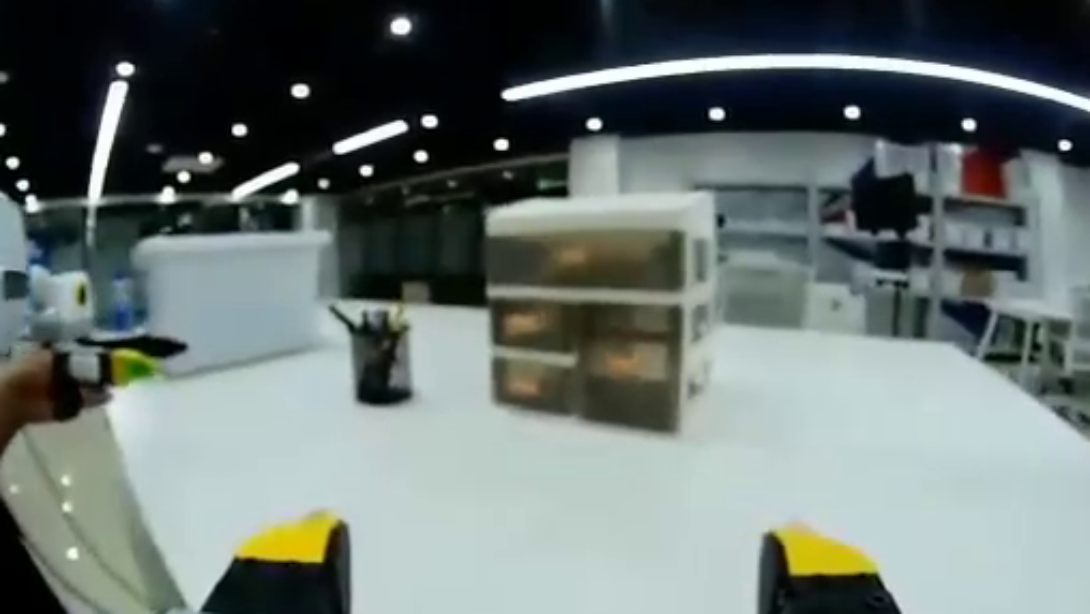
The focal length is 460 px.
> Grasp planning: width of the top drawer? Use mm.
54
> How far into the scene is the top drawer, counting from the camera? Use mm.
435
